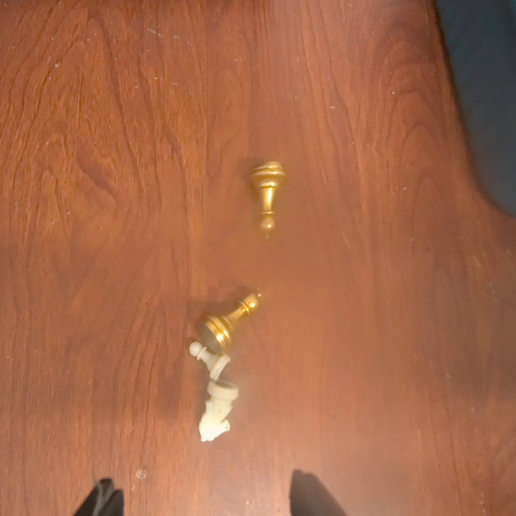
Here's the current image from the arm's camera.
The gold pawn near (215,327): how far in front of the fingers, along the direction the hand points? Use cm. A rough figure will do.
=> Roughly 10 cm ahead of the tips.
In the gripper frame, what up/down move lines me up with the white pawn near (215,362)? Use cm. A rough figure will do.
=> The gripper should go 4 cm down.
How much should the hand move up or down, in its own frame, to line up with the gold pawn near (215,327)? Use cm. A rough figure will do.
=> Move 2 cm down.
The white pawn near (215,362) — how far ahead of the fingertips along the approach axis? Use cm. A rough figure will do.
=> About 10 cm.
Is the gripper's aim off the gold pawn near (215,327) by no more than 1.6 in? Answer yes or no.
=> yes
